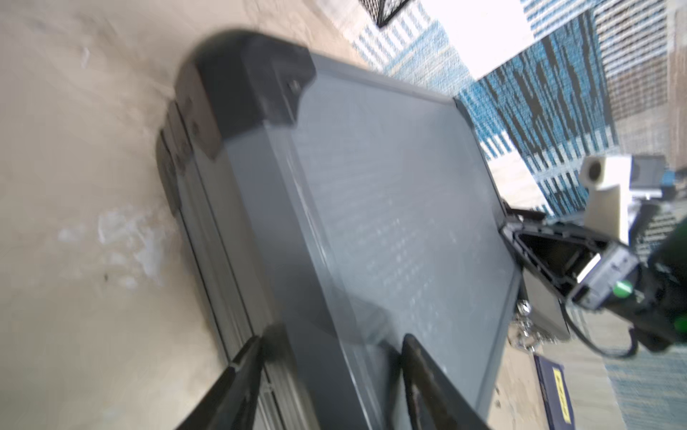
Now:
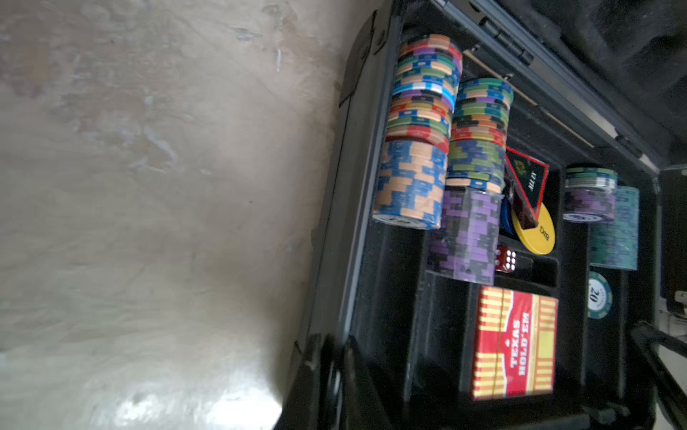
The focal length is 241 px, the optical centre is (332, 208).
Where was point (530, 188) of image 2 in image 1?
hidden
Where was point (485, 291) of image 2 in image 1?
hidden
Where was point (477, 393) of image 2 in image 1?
hidden
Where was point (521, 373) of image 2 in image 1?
hidden
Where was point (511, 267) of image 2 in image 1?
hidden
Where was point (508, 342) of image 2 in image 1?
hidden
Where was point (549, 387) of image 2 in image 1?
hidden
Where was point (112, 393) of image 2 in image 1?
out of view
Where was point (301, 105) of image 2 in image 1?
[108, 99]
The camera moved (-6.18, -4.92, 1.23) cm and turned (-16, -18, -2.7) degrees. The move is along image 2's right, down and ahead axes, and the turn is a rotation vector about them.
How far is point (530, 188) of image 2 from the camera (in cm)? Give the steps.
In image 1: hidden, so can't triangulate
Depth by eye ≈ 17.6 cm
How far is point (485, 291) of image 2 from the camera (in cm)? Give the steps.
In image 1: hidden, so can't triangulate
Depth by eye ≈ 14.6 cm
